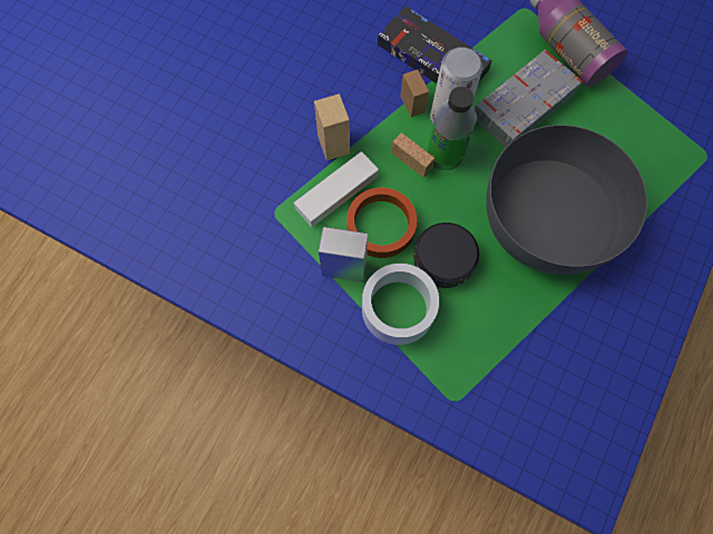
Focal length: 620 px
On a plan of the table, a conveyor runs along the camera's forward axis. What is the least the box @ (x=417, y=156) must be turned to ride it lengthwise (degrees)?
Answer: approx. 49°
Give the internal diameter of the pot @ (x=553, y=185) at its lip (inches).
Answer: approx. 8 inches
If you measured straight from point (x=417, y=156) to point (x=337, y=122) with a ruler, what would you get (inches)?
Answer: approx. 5 inches
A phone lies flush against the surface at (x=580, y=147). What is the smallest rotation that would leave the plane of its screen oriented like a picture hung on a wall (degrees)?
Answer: approx. 10°
